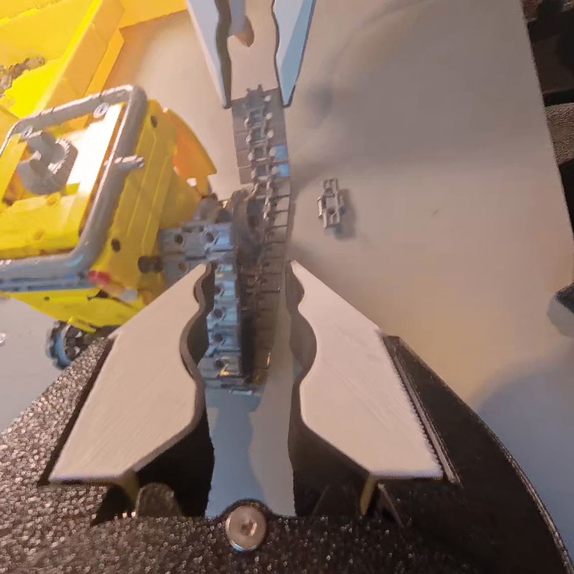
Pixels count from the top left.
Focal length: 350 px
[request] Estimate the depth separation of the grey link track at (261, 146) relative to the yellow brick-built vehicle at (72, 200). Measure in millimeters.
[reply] It's 115 mm deeper.
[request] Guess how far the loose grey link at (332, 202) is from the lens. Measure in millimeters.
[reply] 238 mm.
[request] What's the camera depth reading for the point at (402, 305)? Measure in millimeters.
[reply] I'd estimate 203 mm.
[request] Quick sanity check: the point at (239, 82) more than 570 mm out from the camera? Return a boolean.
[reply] false
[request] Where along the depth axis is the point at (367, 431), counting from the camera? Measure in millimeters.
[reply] Looks like 71 mm.
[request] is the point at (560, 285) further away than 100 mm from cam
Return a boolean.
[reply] true
